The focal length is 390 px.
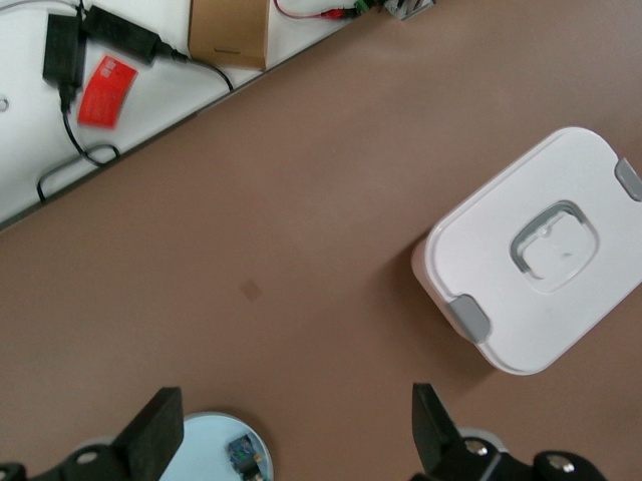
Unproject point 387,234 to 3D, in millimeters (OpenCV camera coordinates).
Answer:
(106, -17, 650)

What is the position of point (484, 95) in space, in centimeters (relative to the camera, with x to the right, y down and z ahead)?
(28.7, -26.9, 69.4)

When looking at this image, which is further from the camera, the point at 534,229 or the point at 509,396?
the point at 509,396

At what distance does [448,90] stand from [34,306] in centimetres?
75.6

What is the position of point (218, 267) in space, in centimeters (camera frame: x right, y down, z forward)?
(-16.7, 3.5, 61.1)

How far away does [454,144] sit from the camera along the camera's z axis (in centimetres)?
67.9

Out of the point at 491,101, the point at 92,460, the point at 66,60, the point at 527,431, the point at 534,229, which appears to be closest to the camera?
the point at 92,460

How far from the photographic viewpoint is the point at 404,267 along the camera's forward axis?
0.65 m

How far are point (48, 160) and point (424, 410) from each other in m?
0.68

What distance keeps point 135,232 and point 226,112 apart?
0.24 meters

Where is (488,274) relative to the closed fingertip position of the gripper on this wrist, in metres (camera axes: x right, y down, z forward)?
(0.222, -0.025, 0.337)

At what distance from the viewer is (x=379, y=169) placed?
0.66 meters

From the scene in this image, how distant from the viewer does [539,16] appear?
2.376ft

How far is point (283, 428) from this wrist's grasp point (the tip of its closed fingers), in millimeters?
493

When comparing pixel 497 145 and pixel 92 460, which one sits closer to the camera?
pixel 92 460

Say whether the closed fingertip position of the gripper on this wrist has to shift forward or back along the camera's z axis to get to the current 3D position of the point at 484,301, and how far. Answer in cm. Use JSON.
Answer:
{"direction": "forward", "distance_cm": 33.3}

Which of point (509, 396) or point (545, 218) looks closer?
point (545, 218)

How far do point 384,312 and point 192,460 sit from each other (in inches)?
14.60

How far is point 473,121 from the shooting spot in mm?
687

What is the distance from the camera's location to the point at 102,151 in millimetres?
604

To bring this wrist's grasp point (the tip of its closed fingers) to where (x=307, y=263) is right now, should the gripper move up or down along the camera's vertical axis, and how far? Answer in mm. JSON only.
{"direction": "up", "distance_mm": 33}

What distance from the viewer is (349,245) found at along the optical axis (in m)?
0.64

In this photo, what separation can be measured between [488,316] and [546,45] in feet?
1.82

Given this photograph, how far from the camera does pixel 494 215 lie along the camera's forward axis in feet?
1.67

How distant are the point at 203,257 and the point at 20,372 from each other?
30.7cm

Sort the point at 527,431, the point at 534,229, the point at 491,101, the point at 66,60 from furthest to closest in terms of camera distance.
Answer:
the point at 491,101, the point at 527,431, the point at 66,60, the point at 534,229

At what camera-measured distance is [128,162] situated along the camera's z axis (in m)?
0.61
